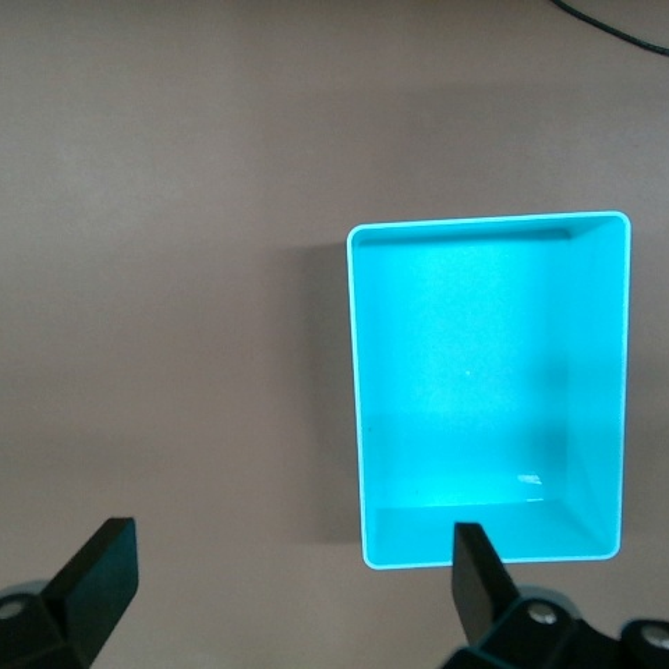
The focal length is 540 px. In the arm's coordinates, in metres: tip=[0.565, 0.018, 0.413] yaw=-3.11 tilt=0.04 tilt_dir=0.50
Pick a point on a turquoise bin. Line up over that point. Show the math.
Turquoise bin: at (491, 321)
Going straight down, the gripper lands at: (334, 340)
Gap right in the image ~ 0.167 m
Gap up in the image ~ 0.019 m
Image right, in the arm's axes = (cos(yaw), sin(yaw)) = (cos(-3.11), sin(-3.11)) = (-1.000, -0.032)
Image up, in the arm's axes = (-sin(yaw), cos(yaw)) = (0.032, -1.000)
Move = gap right * image right + gap up * image up = 0.167 * (-1.000, -0.032) + 0.019 * (0.032, -1.000) = (-0.166, -0.024) m
Goal = tip + move = (0.565, 0.018) + (-0.166, -0.024) = (0.399, -0.006) m
Length of the move = sqrt((-0.166)**2 + (-0.024)**2) = 0.168 m
Lined up to begin with (within 0.02 m)? 0.168 >= 0.02, so no
